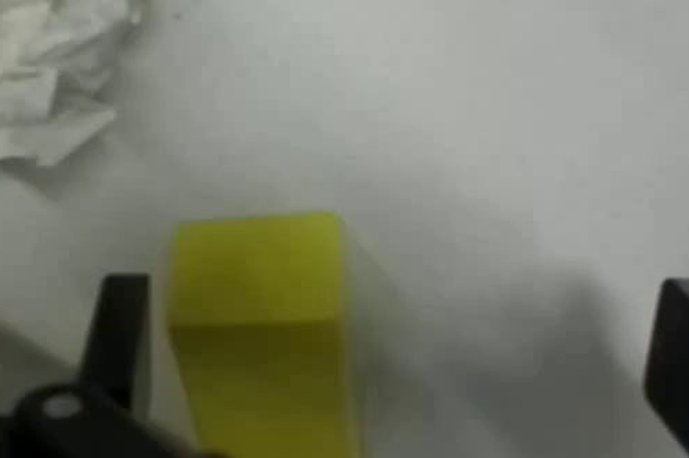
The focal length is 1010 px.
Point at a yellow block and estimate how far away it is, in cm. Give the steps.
Location: (260, 287)
Opposite edges: (181, 376), (347, 363)
Span in pixels = √((347 - 181)² + (376 - 363)²) = 167 px
Physical span ≈ 2.9 cm
Distance from the camera = focal length × physical span / span in pixels = 1010 × 2.9 / 167 = 17.5 cm
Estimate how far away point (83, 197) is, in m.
0.185
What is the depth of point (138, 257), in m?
0.188
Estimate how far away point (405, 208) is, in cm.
18.0
